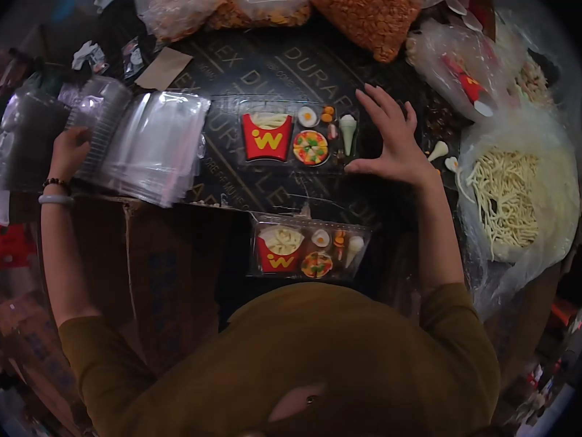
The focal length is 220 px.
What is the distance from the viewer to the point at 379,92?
0.903 feet

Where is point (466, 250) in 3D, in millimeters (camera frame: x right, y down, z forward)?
(377, 65, 363)

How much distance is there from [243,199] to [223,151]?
0.287 ft

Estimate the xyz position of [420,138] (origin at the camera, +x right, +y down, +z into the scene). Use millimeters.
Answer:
(255, -156, 363)

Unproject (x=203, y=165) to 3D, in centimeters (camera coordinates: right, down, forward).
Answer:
(-14.5, -8.9, 34.7)

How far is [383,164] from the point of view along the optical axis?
28.2 centimetres

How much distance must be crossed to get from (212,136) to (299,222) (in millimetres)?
205

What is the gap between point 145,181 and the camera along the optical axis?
331 mm

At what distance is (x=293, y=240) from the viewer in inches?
15.00

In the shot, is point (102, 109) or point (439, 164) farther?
point (439, 164)

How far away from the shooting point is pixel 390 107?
273mm

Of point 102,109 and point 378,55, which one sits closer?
point 102,109

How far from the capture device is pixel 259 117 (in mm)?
332

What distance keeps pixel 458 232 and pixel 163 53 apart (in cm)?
72.6

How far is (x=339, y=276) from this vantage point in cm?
41.6

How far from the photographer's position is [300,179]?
0.358 meters

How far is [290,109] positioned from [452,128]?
33.7 cm

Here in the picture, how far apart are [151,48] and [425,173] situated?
592 mm

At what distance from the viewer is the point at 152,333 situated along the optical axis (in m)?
0.362

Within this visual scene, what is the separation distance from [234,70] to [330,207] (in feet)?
1.002
